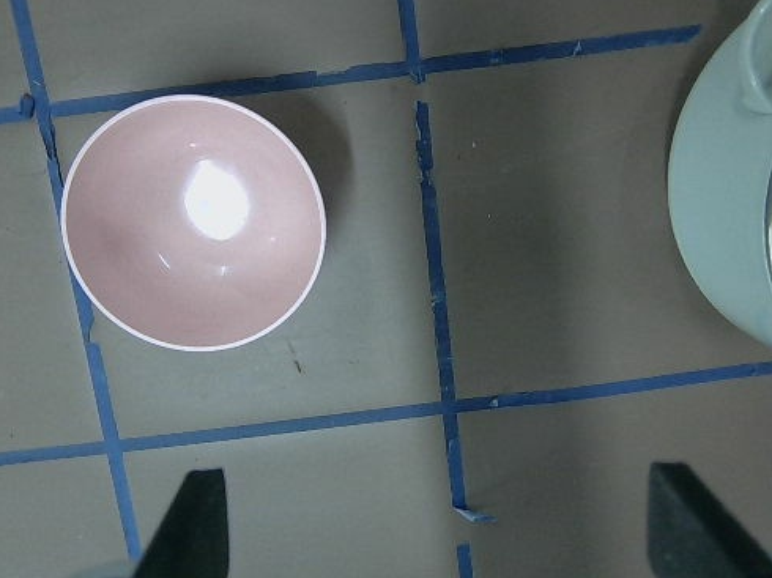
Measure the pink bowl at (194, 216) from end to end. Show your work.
True size: about 14.7 cm
Edge pixels: (62, 222), (325, 222)
Size in pixels = 325 - 62 = 263 px
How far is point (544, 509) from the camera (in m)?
0.532
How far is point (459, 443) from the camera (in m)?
0.519
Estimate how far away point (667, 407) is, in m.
0.517
